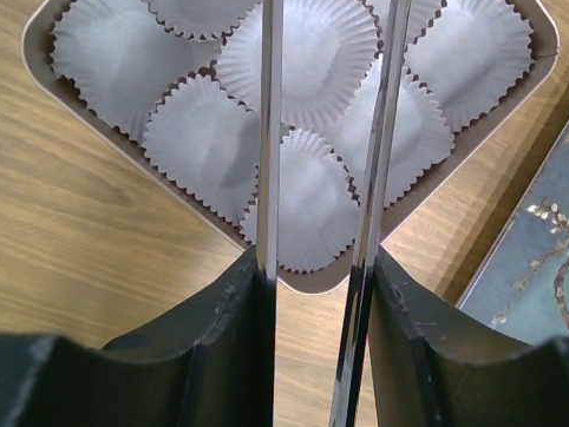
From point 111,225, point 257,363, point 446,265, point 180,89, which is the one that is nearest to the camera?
point 257,363

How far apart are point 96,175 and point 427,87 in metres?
0.195

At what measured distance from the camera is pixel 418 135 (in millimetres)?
249

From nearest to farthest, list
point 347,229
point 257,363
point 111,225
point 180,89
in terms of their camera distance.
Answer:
point 257,363 < point 180,89 < point 347,229 < point 111,225

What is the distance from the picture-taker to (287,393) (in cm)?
32.6

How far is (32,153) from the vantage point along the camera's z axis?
262mm

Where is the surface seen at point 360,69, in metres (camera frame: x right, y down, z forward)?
(0.040, -0.075, 0.234)

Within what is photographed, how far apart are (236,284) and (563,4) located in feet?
0.886

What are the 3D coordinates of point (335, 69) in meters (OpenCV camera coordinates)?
(0.027, -0.075, 0.234)

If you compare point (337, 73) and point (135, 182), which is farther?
point (135, 182)

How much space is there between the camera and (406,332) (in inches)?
3.10

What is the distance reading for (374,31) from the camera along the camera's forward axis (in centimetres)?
22.8

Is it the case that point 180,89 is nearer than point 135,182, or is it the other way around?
point 180,89

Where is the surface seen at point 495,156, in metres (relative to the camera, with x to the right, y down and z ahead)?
(0.134, -0.036, 0.283)

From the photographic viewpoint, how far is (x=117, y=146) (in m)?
0.225

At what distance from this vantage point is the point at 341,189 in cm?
25.1

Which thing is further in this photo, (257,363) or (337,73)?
(337,73)

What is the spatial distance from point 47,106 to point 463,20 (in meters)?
0.230

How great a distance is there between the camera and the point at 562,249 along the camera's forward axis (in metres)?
0.301

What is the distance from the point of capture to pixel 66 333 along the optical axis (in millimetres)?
297

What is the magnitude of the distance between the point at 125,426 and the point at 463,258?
0.941 ft

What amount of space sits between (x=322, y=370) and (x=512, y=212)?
0.166 meters

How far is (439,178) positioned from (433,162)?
1.7cm
